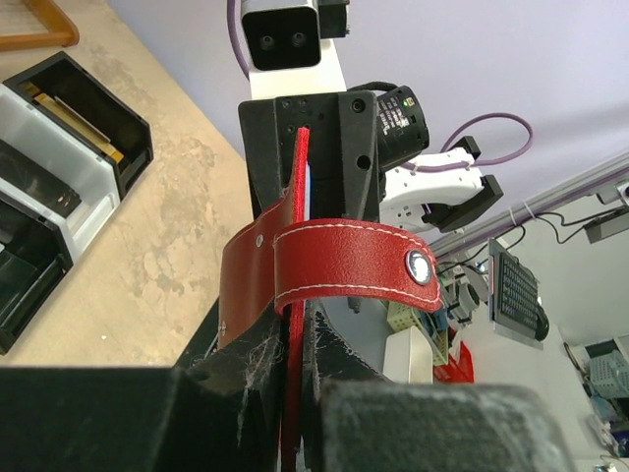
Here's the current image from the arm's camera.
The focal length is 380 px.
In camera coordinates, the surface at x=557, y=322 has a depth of 108 in.
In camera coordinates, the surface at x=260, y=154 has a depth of 8 in.
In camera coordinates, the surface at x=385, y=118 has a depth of 12 in.
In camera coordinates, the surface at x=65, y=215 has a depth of 19 in.
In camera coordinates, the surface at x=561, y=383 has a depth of 100 in.
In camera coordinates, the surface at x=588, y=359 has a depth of 106 in.
